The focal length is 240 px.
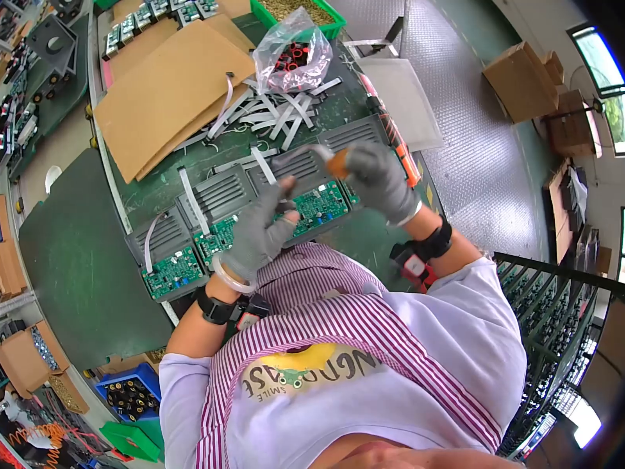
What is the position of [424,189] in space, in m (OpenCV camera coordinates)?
(0.720, -0.280, 1.403)

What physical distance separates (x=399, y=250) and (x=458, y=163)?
1.548 meters

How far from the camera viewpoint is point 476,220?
1531 millimetres

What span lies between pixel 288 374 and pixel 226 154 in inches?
17.64

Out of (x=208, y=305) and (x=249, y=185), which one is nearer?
(x=208, y=305)

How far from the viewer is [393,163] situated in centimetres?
27.4

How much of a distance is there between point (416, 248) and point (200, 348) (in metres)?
0.330

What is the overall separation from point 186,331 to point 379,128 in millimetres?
523

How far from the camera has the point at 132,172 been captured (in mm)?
424

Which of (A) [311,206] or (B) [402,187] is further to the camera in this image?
(A) [311,206]

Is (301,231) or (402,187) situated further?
(301,231)

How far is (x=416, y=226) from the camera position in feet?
1.018

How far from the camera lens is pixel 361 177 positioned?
11.00 inches

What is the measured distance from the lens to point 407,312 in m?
0.235

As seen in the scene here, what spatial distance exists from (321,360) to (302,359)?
0.069ft

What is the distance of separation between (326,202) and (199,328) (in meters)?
0.304

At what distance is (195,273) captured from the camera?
42.0 cm

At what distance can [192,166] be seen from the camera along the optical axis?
0.482m

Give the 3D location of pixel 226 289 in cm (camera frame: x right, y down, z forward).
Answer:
(-11.1, 7.3, 29.4)

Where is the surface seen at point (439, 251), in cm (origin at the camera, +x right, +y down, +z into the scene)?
(18.6, 2.5, 31.5)

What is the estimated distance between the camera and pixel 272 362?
22.3 centimetres
